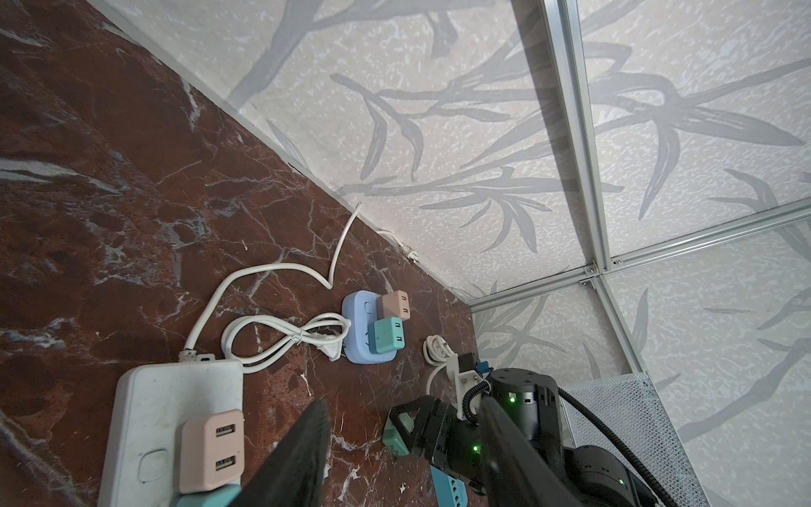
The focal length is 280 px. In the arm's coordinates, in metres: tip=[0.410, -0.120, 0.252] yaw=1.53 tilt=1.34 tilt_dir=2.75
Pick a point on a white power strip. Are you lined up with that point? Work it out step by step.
White power strip: at (164, 395)
Going straight down, the gripper lands at: (137, 462)
Offset right in the picture: about -0.003 m
Offset up in the picture: about 0.037 m
Picture right, in the arm's axes = (cos(yaw), sin(yaw)) = (cos(1.53), sin(1.53)) = (0.041, 0.999)
Picture up, in the arm's axes = (-sin(yaw), cos(yaw)) = (-0.999, 0.041)
Move = offset right * picture right + offset up * picture up = -0.003 * (0.041, 0.999) + 0.037 * (-0.999, 0.041) = (-0.037, -0.001) m
New position = tip + move = (0.410, -0.120) + (-0.037, -0.001) = (0.373, -0.121) m
Length of the move = sqrt((-0.037)^2 + (-0.001)^2) = 0.037 m
Lined up (within 0.02 m)? 0.037 >= 0.02, so no
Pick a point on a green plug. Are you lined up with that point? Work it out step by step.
Green plug: at (387, 339)
Going straight down, the gripper lands at: (137, 462)
Offset right in the picture: about 0.209 m
Offset up in the picture: about 0.142 m
Picture right, in the arm's axes = (cos(yaw), sin(yaw)) = (cos(1.53), sin(1.53)) = (0.041, 0.999)
Picture up, in the arm's axes = (-sin(yaw), cos(yaw)) = (-0.999, 0.041)
Move = offset right * picture right + offset up * picture up = 0.209 * (0.041, 0.999) + 0.142 * (-0.999, 0.041) = (-0.133, 0.215) m
New position = tip + move = (0.410, -0.120) + (-0.133, 0.215) = (0.277, 0.095) m
Length of the move = sqrt((-0.133)^2 + 0.215^2) = 0.253 m
Lined up (within 0.02 m)? 0.253 >= 0.02, so no
